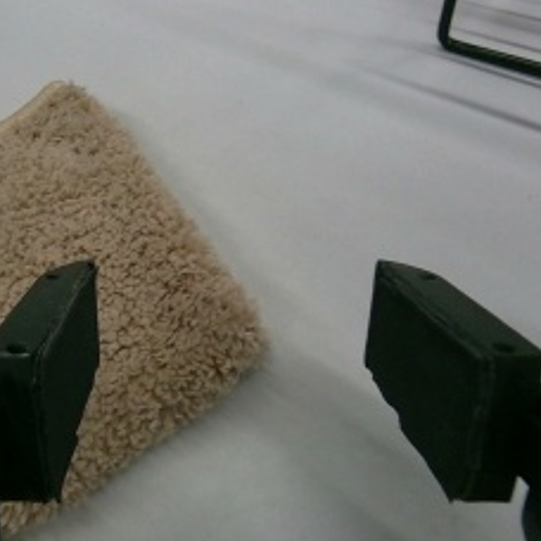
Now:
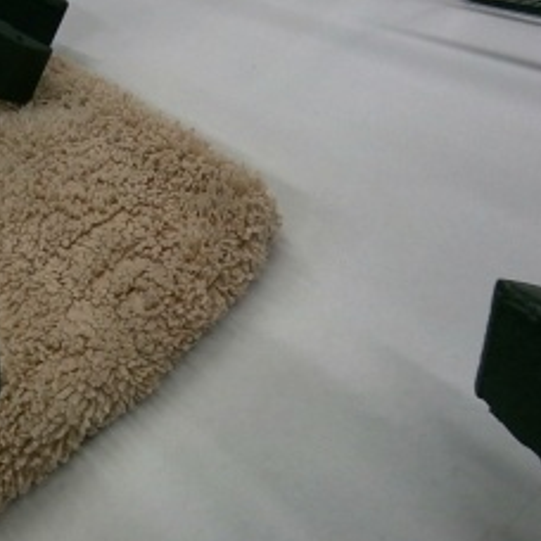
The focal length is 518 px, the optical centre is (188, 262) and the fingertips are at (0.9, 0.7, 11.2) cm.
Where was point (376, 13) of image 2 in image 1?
[359, 56]
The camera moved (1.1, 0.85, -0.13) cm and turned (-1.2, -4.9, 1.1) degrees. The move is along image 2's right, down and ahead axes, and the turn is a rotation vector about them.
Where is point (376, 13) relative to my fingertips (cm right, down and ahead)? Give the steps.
Same point in image 1: (359, 56)
Lens distortion: small
Corrected for the turn = (359, 56) rotated by (1.2, 4.9, -1.1) degrees = (407, 32)
Disparity in x = 407 - 376 = 31 px
Pixels from centre = 407 - 188 = 219 px
Depth = (focal length * move right - pixels from centre * move ahead) / disparity = (518 * 1.1 - 219 * (-0.13)) / 31 = (569.8 - (-28.47)) / 31 = 598.27 / 31 = 19.3 cm
Right of the camera = (x - centre x) * depth / focal length = (376 - 188) * 19.3 / 518 = 7.0 cm
Down from the camera = (y - centre y) * depth / focal length = (13 - 262) * 19.3 / 518 = -9.3 cm
From the fingertips = (right, down, depth) - fingertips = (7.0, -9.3, 19.3) - (0.9, 0.7, 11.2) = (6.1, -10.0, 8.1) cm
Is that point where the fingertips would close? no
